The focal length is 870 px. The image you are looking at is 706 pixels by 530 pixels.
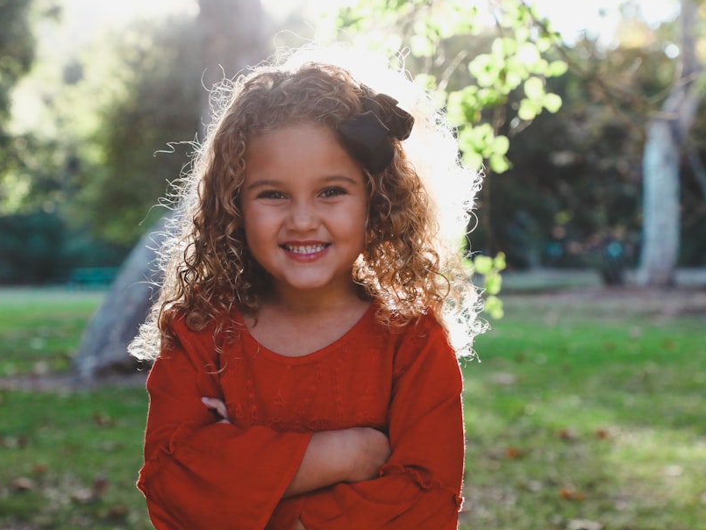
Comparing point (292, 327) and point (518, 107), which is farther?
point (518, 107)

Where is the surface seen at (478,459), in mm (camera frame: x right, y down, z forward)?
(845, 1310, 5899)

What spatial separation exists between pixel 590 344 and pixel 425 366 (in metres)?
10.0

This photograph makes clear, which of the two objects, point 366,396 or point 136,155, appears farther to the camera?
point 136,155

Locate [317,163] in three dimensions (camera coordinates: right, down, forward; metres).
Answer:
(-0.08, -0.23, 2.00)

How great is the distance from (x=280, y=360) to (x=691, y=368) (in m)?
8.25

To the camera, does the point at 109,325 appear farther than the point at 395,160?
Yes

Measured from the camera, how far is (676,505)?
15.8 feet

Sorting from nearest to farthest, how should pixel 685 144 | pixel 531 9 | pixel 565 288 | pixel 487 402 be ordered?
pixel 531 9
pixel 487 402
pixel 685 144
pixel 565 288

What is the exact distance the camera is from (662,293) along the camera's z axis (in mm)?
18973

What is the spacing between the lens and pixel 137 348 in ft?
7.55

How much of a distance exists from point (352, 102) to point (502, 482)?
12.6 ft

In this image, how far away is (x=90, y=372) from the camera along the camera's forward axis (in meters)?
9.00

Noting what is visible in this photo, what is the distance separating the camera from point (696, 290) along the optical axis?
2008 cm

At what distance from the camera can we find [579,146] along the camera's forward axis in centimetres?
2232

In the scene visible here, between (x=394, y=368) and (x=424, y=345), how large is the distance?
0.30 ft

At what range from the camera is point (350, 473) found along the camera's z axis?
6.31ft

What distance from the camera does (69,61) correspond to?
3334 centimetres

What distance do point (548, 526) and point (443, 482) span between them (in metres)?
2.89

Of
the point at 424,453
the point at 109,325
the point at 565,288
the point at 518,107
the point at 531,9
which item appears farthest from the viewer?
the point at 565,288

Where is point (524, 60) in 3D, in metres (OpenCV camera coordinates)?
(0.63, -0.75, 3.21)

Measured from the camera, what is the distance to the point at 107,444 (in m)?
6.23

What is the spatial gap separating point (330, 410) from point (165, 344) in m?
0.44
